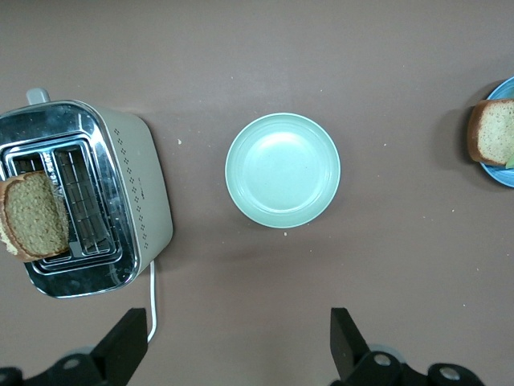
**At what distance from the camera does the toaster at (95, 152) appear in cm?**
37.3cm

**What is the remaining forward travel for the fingers to reach the blue plate at (283, 166) in cm?**
39.5cm

**Determine whether the gripper is lined up with the blue plate at (283, 166) to a tolerance of 5cm. True or false?**
false

**What planar move lines the claw up with the toaster, no forward motion in cm?**
18.8cm left, 9.7cm up

